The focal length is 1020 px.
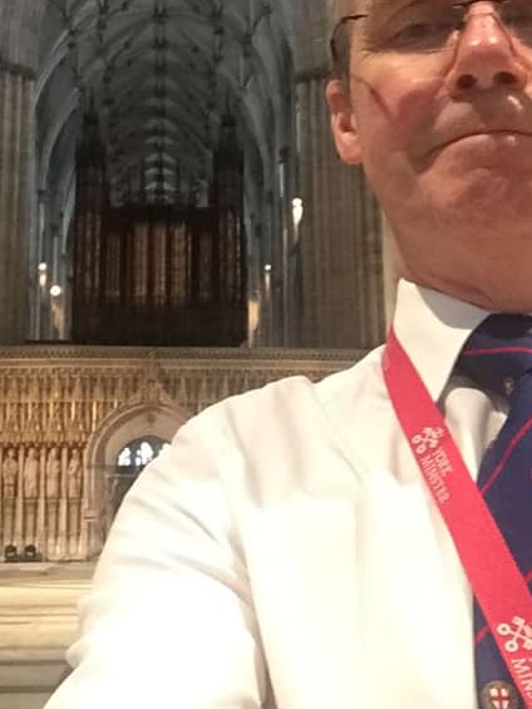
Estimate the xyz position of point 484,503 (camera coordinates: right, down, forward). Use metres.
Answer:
(0.20, 0.13, 0.96)

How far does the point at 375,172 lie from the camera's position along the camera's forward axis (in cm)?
113

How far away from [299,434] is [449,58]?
0.42m

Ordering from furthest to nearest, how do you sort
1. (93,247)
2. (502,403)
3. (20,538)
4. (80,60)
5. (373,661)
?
(80,60) > (93,247) > (20,538) > (502,403) > (373,661)

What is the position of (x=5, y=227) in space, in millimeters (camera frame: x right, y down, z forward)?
(-5798, -2811, 22367)

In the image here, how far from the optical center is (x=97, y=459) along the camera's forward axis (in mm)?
18281

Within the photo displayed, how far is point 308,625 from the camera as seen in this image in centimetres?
93

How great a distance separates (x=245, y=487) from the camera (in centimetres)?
102

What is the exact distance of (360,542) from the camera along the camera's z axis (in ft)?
3.20

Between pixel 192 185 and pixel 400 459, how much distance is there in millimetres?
42869

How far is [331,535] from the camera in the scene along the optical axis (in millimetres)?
977

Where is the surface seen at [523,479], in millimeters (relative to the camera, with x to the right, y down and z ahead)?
(235, 113, 963)

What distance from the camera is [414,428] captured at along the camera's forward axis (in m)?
1.03

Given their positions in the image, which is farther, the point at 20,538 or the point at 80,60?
the point at 80,60

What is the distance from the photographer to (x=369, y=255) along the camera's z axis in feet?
70.7

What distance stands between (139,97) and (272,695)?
127 feet

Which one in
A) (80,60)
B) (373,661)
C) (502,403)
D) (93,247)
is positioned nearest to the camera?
(373,661)

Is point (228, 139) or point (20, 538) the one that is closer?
point (20, 538)

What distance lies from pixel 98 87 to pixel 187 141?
20.7 ft

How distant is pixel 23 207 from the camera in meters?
22.9

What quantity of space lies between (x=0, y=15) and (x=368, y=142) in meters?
24.3

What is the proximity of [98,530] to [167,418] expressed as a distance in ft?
7.71

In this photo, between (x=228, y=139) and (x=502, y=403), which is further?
(x=228, y=139)
